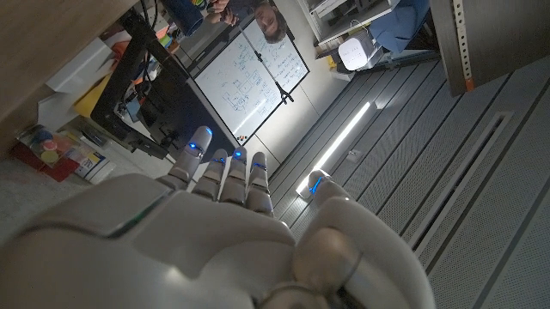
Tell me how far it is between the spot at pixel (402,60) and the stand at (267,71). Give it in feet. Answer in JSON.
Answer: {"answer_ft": 5.3}
